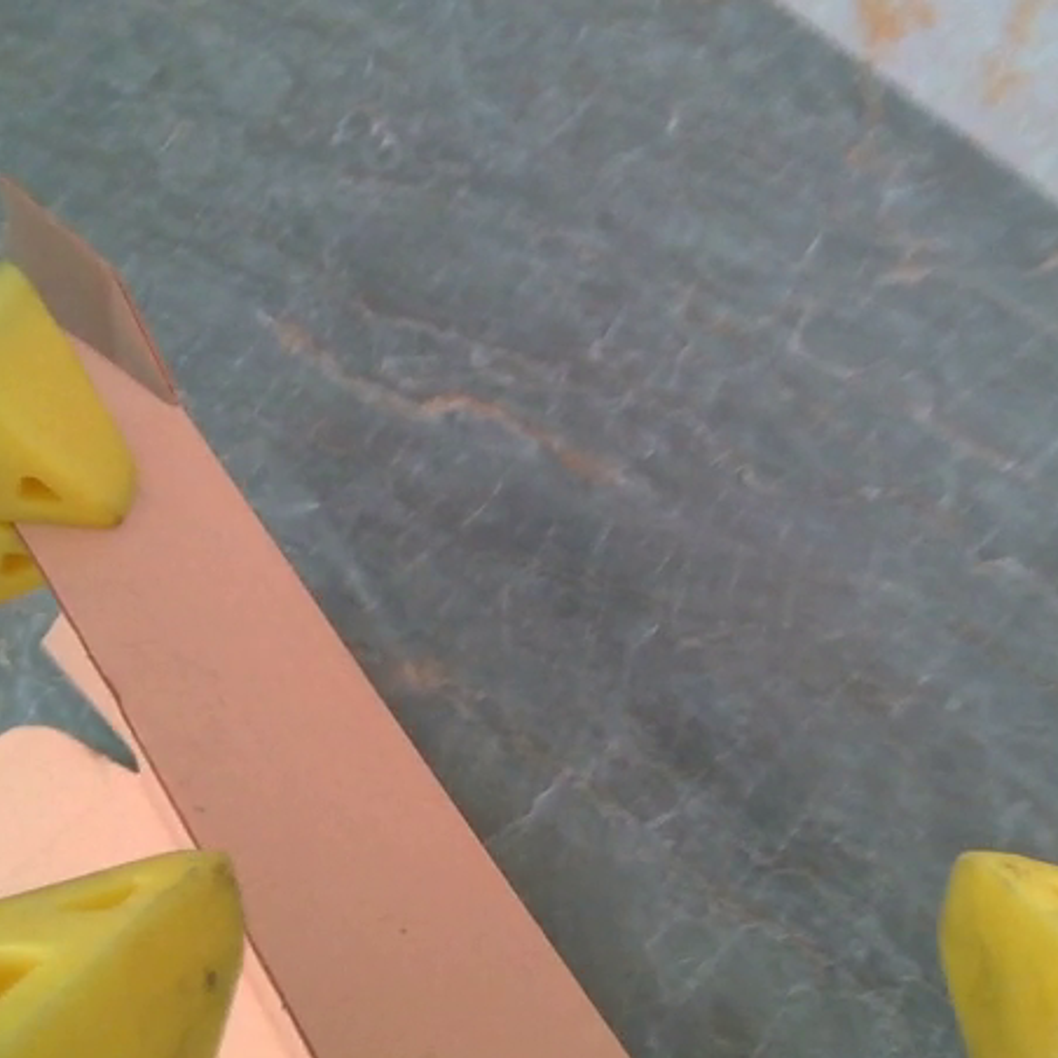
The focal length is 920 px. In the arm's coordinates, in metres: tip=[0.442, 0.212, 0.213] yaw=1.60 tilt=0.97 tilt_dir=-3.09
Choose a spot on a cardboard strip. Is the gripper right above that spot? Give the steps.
Cardboard strip: at (436, 1007)
Going straight down, the gripper lands at: (618, 1009)
Error right in the image ≈ -0.021 m
Error up in the image ≈ -0.008 m
Image right, in the arm's axes = (cos(yaw), sin(yaw)) = (cos(1.60), sin(1.60)) = (-0.029, 1.000)
Image up, in the arm's axes = (-sin(yaw), cos(yaw)) = (-1.000, -0.029)
Move = error right * image right + error up * image up = -0.021 * (-0.029, 1.000) + (-0.008) * (-1.000, -0.029) = (0.009, -0.021) m
Goal = tip + move = (0.442, 0.212) + (0.009, -0.021) = (0.451, 0.191) m
Distance to move = sqrt(0.009^2 + (-0.021)^2) = 0.023 m
Lined up (within 0.02 m)? 0.023 >= 0.02, so no
